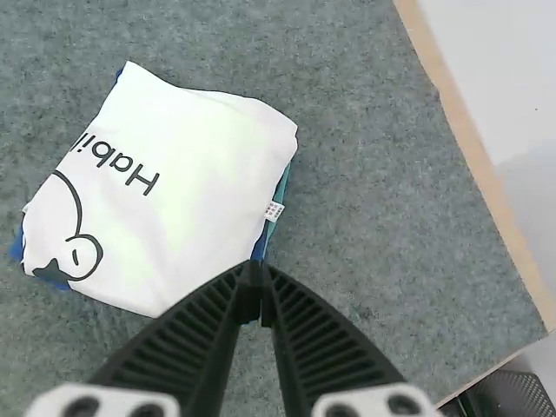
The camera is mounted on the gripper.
### If you stretched a string from pixel [189, 166] straight to pixel [492, 332], how long would it be? In cm, please. Roughly is fine. Say it as you would aloud.
thirty-five centimetres

### Quick one: pixel [366, 222] or pixel [40, 148], which is farther out from the camera?
pixel [366, 222]

### From where this photo was taken, how far away is pixel [463, 401]? In cm, please. Roughly is fine. Say it as you would aloud.
one hundred four centimetres

### At what distance from the camera does pixel [117, 193] appear? In cm, please. Roughly is fine. Say it as you would aloud.
twenty-six centimetres

### I'd like the distance from the camera to pixel [492, 332]. In cm, please. Roughly is fine. Say it as you would aloud.
forty-one centimetres

### In terms of depth, which comes first from the camera: pixel [355, 47] or pixel [189, 166]?
pixel [189, 166]

### Could you tell me how far apart pixel [117, 193] and pixel [366, 222] really are? In cm, please. Roughly is fine. Say it as you would aloud.
twenty-three centimetres

### How much distance lies between pixel [40, 148] and pixel [463, 401], point to point? In cm, please. Roughly is fine. Say it as you would aloud.
one hundred thirteen centimetres

